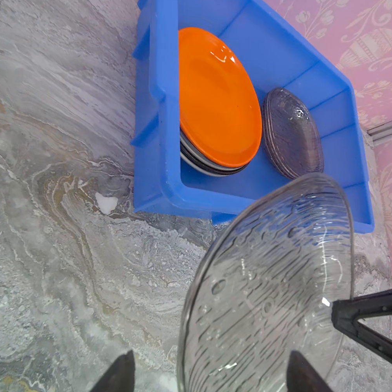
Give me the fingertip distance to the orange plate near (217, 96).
28.8 cm.
